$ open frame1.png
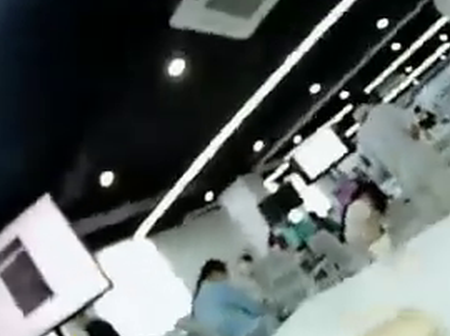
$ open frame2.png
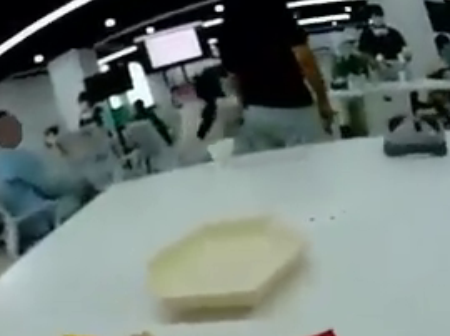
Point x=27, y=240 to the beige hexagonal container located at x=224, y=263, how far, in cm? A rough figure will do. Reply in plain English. Point x=27, y=240 and the beige hexagonal container located at x=224, y=263 sit about 174 centimetres from each other.
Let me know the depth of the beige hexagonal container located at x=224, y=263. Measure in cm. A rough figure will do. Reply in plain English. The estimated depth of the beige hexagonal container located at x=224, y=263 from the camera is 48 centimetres.
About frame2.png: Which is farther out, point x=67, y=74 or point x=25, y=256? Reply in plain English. Of the pair point x=67, y=74 and point x=25, y=256, the one farther out is point x=67, y=74.
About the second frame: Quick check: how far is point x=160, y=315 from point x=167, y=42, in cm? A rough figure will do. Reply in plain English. The 3D distance between point x=160, y=315 and point x=167, y=42 comes to 291 centimetres.
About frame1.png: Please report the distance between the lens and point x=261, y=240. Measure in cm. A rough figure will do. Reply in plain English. Relative to the camera, point x=261, y=240 sits at a depth of 557 centimetres.
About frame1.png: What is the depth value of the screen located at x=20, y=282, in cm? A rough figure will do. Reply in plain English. The camera depth at the screen located at x=20, y=282 is 87 centimetres.
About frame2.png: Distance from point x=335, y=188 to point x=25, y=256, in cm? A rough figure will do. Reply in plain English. The Euclidean distance from point x=25, y=256 to point x=335, y=188 measures 73 centimetres.
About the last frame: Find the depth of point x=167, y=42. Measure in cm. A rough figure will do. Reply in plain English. The photo places point x=167, y=42 at a depth of 296 centimetres.
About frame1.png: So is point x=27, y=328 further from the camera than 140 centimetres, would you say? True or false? False
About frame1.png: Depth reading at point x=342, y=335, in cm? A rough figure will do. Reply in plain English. Point x=342, y=335 appears at a camera distance of 69 centimetres.
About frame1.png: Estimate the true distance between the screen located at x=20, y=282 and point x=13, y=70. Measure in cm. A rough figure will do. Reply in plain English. A string stretched from the screen located at x=20, y=282 to point x=13, y=70 would measure 165 centimetres.
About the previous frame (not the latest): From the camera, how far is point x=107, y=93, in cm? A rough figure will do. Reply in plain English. Judging by eye, point x=107, y=93 is 279 centimetres from the camera.
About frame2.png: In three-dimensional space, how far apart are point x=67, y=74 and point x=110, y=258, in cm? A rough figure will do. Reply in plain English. Going straight from point x=67, y=74 to point x=110, y=258 covers 629 centimetres.
